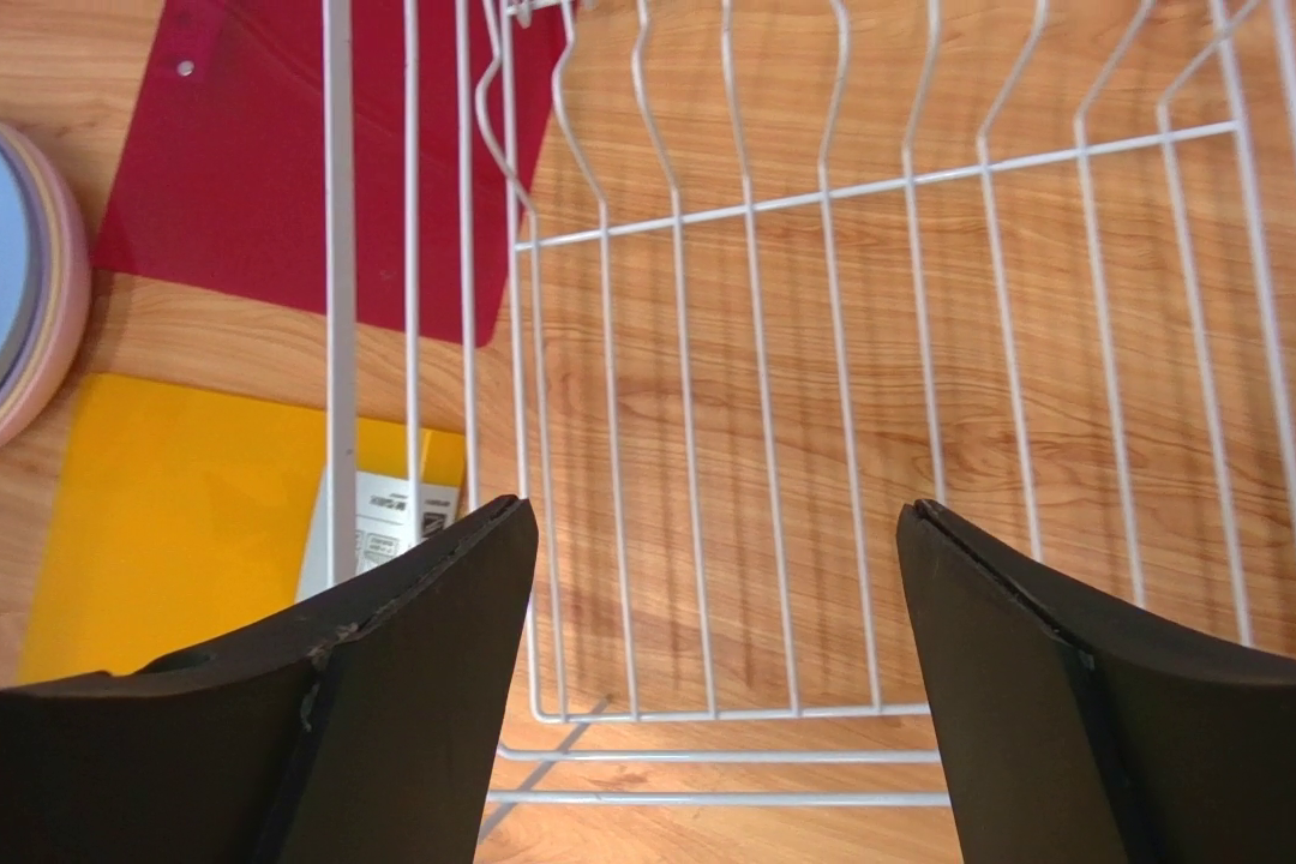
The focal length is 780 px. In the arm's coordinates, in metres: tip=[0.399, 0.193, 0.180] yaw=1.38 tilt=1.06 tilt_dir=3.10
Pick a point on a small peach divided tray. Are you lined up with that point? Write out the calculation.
Small peach divided tray: pixel (54, 331)
Going straight down, the gripper lands at: (820, 534)
Error right in the image ≈ -0.385 m
Error up in the image ≈ 0.105 m
Image right, in the arm's axes = (cos(yaw), sin(yaw)) = (cos(1.38), sin(1.38)) = (0.190, 0.982)
Image up, in the arm's axes = (-sin(yaw), cos(yaw)) = (-0.982, 0.190)
Move = error right · image right + error up · image up = -0.385 · (0.190, 0.982) + 0.105 · (-0.982, 0.190) = (-0.176, -0.358) m
Target = tip + move = (0.399, 0.193) + (-0.176, -0.358) = (0.223, -0.165) m
Distance to move = √((-0.176)² + (-0.358)²) = 0.399 m
Lined up (within 0.02 m)? 0.399 ≥ 0.02, so no
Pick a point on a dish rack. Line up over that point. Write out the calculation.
Dish rack: pixel (715, 307)
Going straight down, the gripper lands at: (820, 534)
Error right in the image ≈ -0.042 m
Error up in the image ≈ 0.095 m
Image right, in the arm's axes = (cos(yaw), sin(yaw)) = (cos(1.38), sin(1.38)) = (0.190, 0.982)
Image up, in the arm's axes = (-sin(yaw), cos(yaw)) = (-0.982, 0.190)
Move = error right · image right + error up · image up = -0.042 · (0.190, 0.982) + 0.095 · (-0.982, 0.190) = (-0.101, -0.023) m
Target = tip + move = (0.399, 0.193) + (-0.101, -0.023) = (0.298, 0.170) m
Distance to move = √((-0.101)² + (-0.023)²) = 0.104 m
Lined up before moving (within 0.02 m)? 0.104 ≥ 0.02, so no
